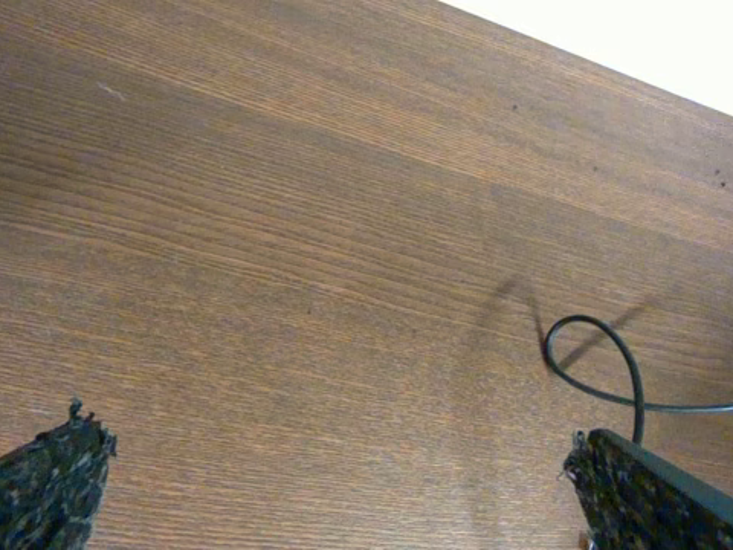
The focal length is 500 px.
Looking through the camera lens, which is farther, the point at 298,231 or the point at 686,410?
the point at 686,410

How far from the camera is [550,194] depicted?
1.151 ft

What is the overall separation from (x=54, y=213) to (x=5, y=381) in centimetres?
8.2

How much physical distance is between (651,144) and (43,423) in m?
0.451

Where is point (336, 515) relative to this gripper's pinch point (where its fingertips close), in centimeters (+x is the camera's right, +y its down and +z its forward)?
(-1.1, 8.2, 14.2)

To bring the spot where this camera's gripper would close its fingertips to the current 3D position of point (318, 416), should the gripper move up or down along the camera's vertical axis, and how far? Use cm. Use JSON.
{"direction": "down", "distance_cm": 3.7}

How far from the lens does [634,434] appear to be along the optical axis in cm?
30.6

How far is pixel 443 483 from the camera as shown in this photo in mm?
259

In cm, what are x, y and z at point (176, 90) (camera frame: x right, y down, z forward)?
(-11.0, -10.6, 28.3)

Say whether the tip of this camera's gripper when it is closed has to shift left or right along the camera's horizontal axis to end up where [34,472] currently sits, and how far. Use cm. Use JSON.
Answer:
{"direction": "left", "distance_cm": 4.5}

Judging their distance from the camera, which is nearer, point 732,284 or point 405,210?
point 405,210

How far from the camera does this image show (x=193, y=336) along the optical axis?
242 millimetres

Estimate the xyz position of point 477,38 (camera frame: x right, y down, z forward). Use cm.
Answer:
(8.4, -17.9, 37.8)

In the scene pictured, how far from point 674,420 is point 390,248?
21.5 cm

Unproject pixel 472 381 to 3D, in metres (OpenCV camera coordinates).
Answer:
(0.060, 0.060, 0.283)

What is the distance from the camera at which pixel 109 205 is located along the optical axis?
249 millimetres

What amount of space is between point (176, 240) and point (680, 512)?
0.239 m

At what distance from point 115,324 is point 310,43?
0.216 meters

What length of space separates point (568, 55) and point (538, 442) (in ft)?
1.012

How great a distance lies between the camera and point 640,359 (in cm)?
32.9

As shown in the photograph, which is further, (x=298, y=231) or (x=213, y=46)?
(x=213, y=46)

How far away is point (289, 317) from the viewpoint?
0.856 feet

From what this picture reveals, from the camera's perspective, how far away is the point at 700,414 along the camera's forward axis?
329 mm

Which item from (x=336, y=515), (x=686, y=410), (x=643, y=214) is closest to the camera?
(x=336, y=515)

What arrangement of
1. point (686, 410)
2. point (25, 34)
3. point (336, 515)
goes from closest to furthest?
point (336, 515) < point (25, 34) < point (686, 410)

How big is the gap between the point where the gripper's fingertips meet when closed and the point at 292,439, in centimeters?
15.7

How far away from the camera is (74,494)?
82 mm
